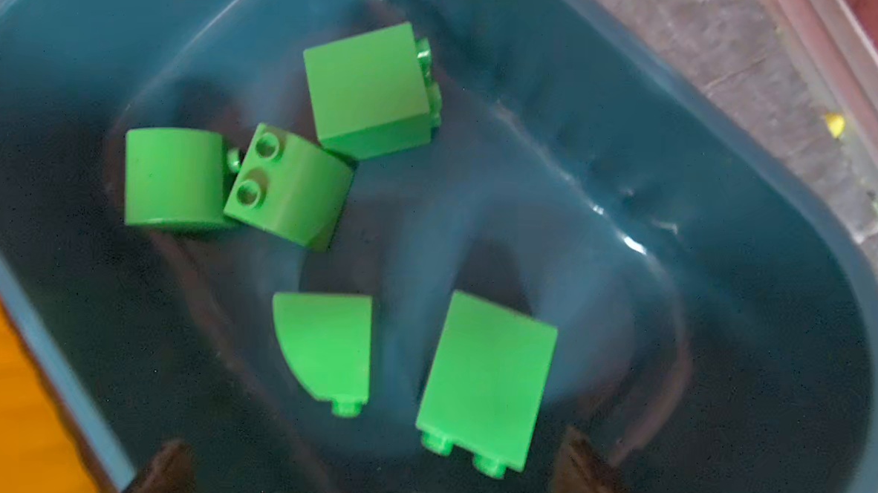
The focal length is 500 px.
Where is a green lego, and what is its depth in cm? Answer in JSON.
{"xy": [293, 179], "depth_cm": 17.0}
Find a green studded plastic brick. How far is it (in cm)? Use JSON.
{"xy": [481, 399], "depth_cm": 14.4}
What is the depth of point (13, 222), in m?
0.151
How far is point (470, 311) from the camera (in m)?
0.150
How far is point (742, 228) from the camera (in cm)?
13.2
